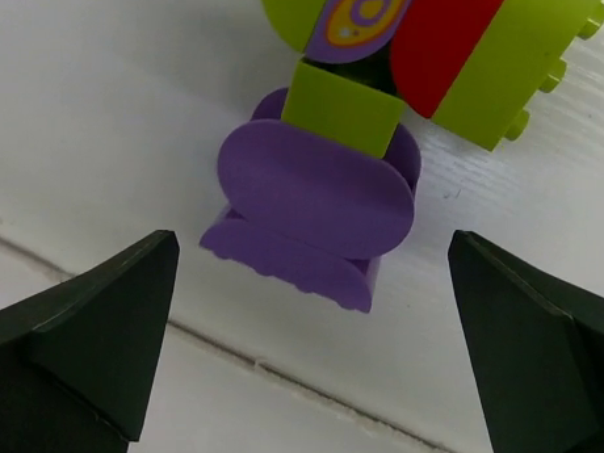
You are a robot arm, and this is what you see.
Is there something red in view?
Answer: Yes, there is a red piece near the top of the photo.
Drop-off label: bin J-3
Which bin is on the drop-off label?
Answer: The drop-off label says bin J-3.
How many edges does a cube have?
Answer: Twelve edges
Figure out the distance from the fingertips to the purple brick at (306, 202). In centimeters, please.
Answer: 1.4
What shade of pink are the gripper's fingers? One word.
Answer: Black
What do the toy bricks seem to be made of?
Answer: Shiny plastic
